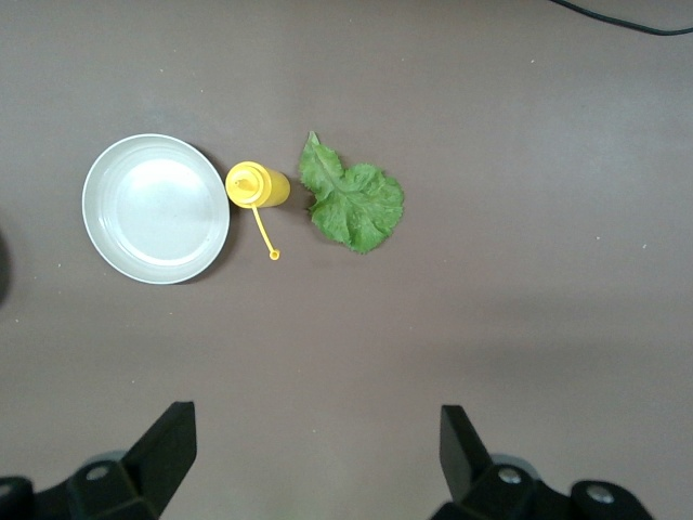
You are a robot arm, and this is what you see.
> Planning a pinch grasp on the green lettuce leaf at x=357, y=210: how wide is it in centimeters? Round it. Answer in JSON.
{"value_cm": 14}
